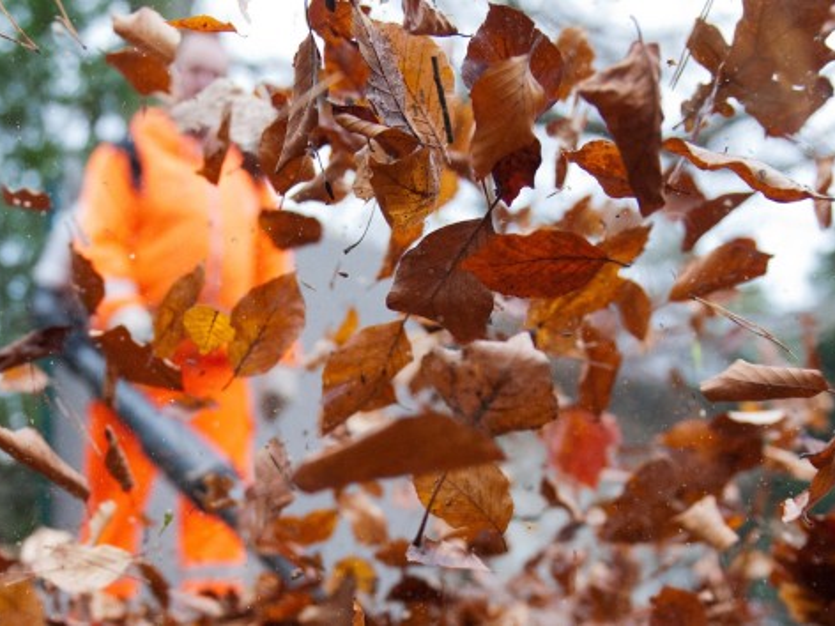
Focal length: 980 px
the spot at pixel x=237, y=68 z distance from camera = 246.5 cm
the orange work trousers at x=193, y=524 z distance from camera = 299.3 cm
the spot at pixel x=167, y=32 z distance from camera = 236.8 cm
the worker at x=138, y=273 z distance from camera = 297.9 cm
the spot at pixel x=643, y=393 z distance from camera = 280.7 cm
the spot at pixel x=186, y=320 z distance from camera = 239.1 cm
